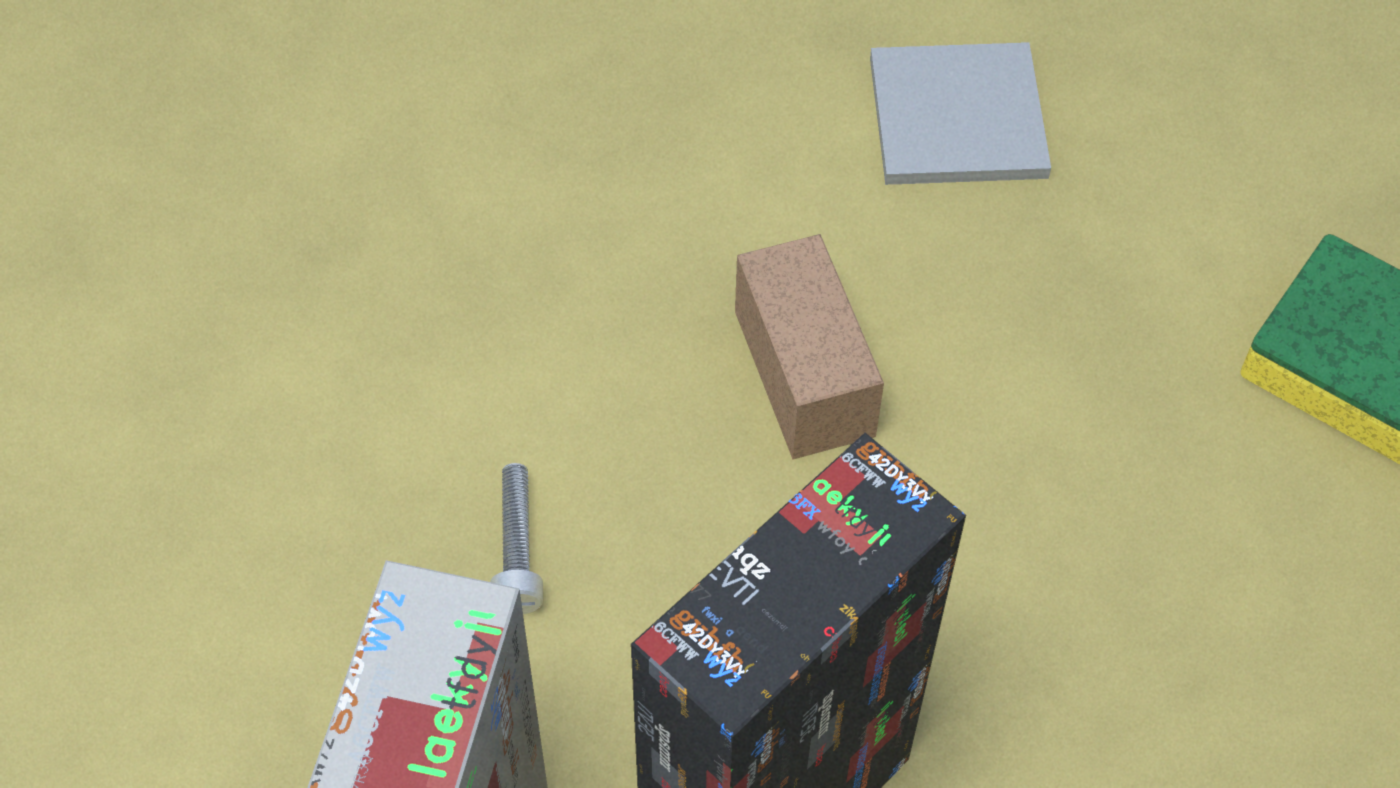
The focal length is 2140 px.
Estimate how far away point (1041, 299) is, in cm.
85.4
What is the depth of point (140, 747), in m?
0.750
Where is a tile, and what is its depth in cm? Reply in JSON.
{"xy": [959, 113], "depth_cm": 89.5}
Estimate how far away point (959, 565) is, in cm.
79.0
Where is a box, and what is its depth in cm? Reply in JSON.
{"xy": [807, 346], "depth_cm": 79.3}
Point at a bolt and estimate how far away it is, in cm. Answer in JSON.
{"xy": [518, 539], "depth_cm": 77.9}
